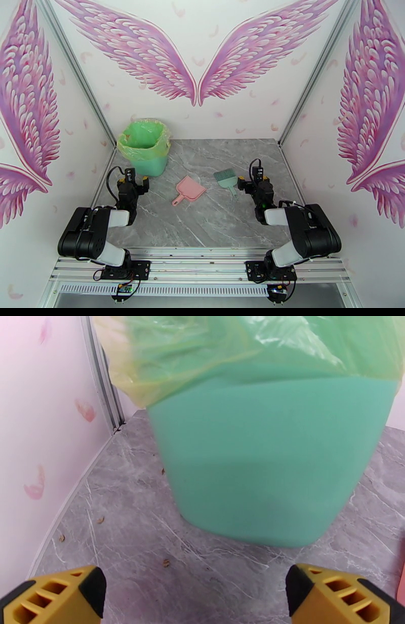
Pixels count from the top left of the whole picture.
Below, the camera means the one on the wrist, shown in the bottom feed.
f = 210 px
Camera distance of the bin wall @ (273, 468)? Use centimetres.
Estimated at 12.3cm.
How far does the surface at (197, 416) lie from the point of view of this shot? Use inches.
It's about 4.6in away.
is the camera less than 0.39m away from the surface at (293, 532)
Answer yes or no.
Yes
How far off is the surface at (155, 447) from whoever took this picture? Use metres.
The camera is 0.351m from the surface at (155, 447).
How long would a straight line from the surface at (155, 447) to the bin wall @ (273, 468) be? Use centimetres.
Just about 25.9cm.
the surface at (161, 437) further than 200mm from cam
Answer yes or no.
No
